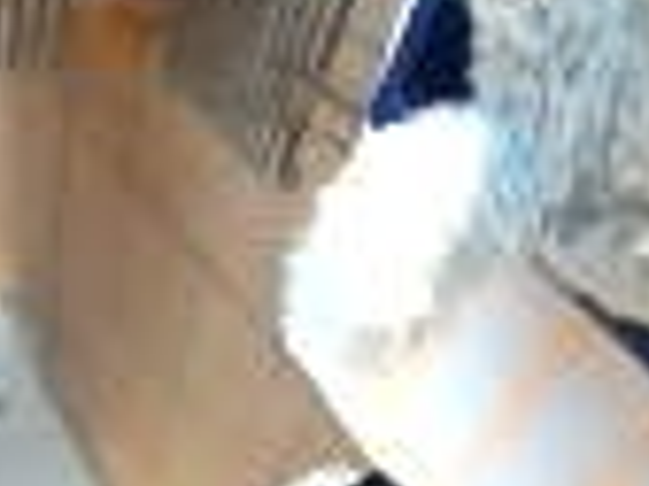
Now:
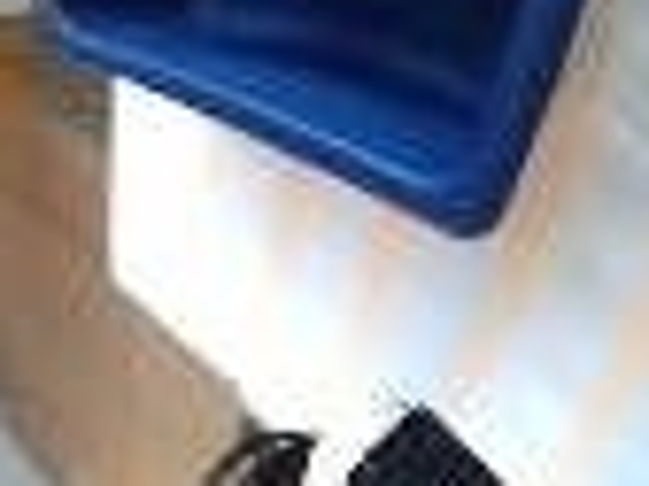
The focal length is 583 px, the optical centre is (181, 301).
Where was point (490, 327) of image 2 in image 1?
out of view
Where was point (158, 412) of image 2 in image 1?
[210, 405]
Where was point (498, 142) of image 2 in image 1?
out of view
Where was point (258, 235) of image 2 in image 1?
[503, 379]
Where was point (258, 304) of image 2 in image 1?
[473, 443]
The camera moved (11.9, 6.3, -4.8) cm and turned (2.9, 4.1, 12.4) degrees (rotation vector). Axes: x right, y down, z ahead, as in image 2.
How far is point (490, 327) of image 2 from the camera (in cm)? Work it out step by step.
Same point in image 1: out of view, so can't triangulate
Estimated depth ~ 26.3 cm
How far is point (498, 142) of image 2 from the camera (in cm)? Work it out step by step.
Same point in image 1: out of view, so can't triangulate
Estimated depth ~ 14.4 cm
